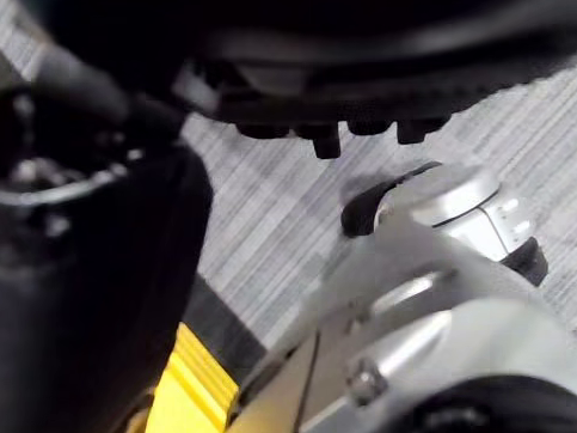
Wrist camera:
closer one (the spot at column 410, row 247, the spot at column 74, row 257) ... The spot at column 74, row 257.
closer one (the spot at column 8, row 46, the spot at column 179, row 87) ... The spot at column 179, row 87.
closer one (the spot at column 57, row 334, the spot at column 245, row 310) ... The spot at column 57, row 334.
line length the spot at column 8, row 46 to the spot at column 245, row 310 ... 28.0 inches.
